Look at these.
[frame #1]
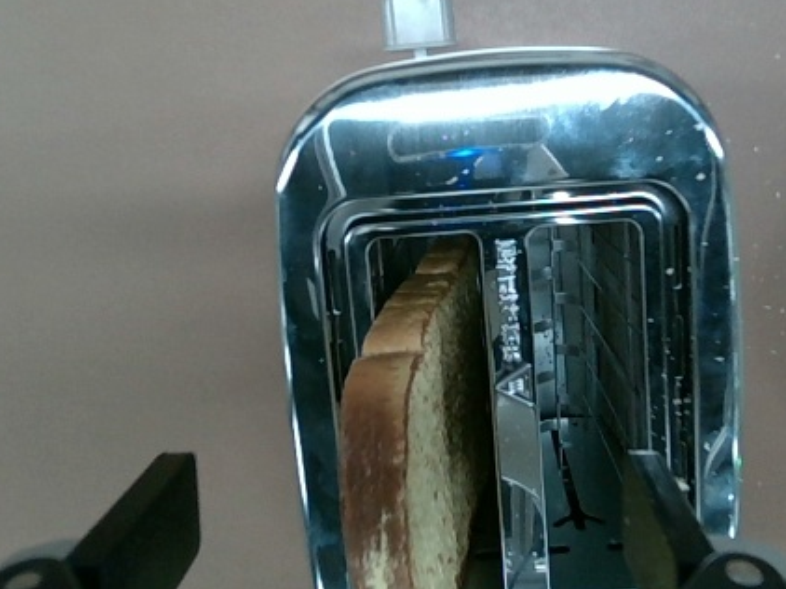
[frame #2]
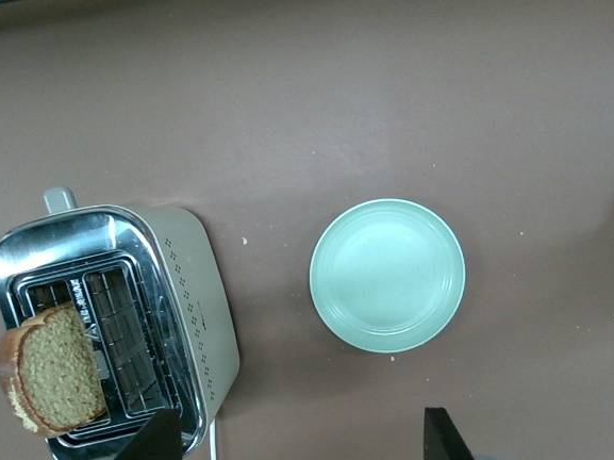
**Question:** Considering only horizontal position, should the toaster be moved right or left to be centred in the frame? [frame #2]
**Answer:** Right

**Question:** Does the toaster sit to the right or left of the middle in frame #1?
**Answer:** Right

